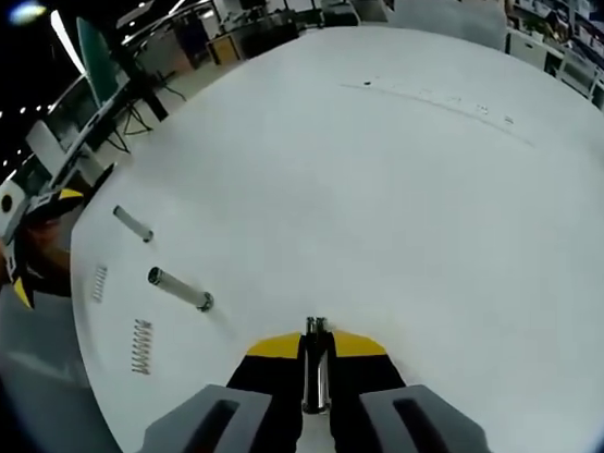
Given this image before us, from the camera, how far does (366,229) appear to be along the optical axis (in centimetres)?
16.5

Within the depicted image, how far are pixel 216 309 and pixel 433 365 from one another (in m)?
0.16

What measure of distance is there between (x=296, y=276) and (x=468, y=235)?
0.13 meters

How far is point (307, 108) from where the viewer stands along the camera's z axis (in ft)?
0.95

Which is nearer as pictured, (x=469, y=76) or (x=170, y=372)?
(x=170, y=372)

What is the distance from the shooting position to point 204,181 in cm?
25.7

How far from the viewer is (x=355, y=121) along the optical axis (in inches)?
9.63

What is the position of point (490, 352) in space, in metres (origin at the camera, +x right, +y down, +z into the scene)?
(0.116, 0.078, 0.090)

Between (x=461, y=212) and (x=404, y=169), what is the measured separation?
6.5 centimetres

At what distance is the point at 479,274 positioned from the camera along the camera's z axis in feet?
0.39

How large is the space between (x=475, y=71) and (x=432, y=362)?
1.698 ft

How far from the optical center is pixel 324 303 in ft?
0.47

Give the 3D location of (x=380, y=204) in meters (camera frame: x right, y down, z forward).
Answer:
(0.061, -0.018, 0.173)

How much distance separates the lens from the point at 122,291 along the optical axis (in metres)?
0.20

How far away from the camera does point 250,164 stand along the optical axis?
246mm

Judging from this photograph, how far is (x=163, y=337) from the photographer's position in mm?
157

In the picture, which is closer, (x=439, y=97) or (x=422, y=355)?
(x=422, y=355)

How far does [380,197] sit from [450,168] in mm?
78

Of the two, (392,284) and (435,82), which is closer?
(392,284)

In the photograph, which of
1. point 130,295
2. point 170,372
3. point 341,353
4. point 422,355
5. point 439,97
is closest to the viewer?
point 341,353

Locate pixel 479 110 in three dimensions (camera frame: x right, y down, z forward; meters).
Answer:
(0.236, -0.159, 0.212)

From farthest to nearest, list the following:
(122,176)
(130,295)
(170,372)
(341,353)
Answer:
(122,176) → (130,295) → (170,372) → (341,353)

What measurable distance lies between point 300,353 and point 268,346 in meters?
0.02
